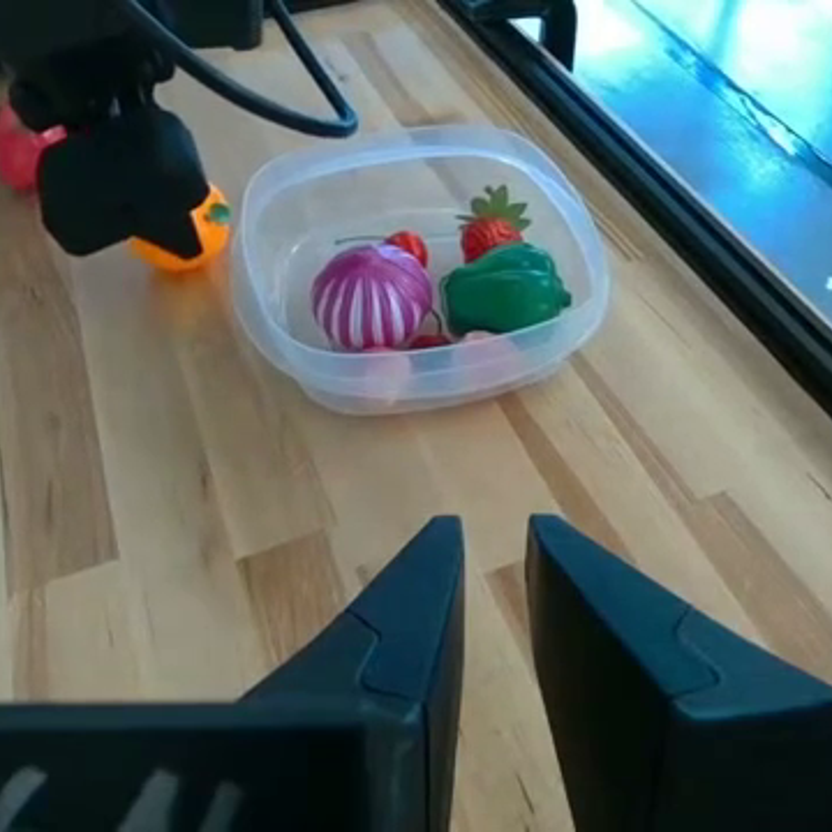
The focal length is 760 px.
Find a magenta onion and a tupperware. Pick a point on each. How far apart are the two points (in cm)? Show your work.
Magenta onion: pixel (370, 294), depth ≈ 34.7 cm
Tupperware: pixel (419, 273), depth ≈ 35.9 cm
Difference in the image plane ≈ 2.5 cm
Depth difference = 35.9 - 34.7 = 1.2 cm
Straight-line distance = √(difference in the image plane² + depth difference²) = √(2.5² + 1.2²) = 2.8 cm
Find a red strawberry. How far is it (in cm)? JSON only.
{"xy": [486, 227], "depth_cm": 38.1}
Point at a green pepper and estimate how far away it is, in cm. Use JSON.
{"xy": [504, 292], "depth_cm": 34.6}
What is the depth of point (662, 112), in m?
2.226
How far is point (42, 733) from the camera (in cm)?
3.6
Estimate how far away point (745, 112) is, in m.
2.221
